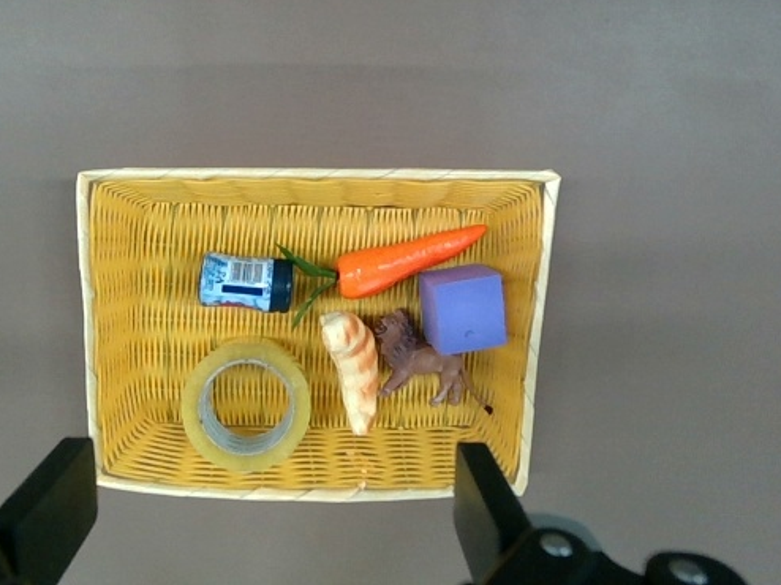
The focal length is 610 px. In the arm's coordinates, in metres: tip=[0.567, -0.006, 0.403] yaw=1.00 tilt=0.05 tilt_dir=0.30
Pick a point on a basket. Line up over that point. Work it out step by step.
Basket: at (318, 179)
Going straight down, the gripper lands at: (289, 235)
Gap right in the picture ≈ 0.024 m
Gap up in the picture ≈ 0.055 m
Picture right, in the arm's axes = (cos(yaw), sin(yaw)) = (cos(1.00), sin(1.00)) = (0.540, 0.841)
Picture up, in the arm's axes = (-sin(yaw), cos(yaw)) = (-0.841, 0.540)
Move = gap right × picture right + gap up × picture up = 0.024 × (0.540, 0.841) + 0.055 × (-0.841, 0.540) = (-0.033, 0.050) m
Target = tip + move = (0.567, -0.006) + (-0.033, 0.050) = (0.534, 0.044) m
Length of the move = √((-0.033)² + 0.050²) = 0.060 m
Lined up to begin with (within 0.02 m)? 0.060 ≥ 0.02, so no
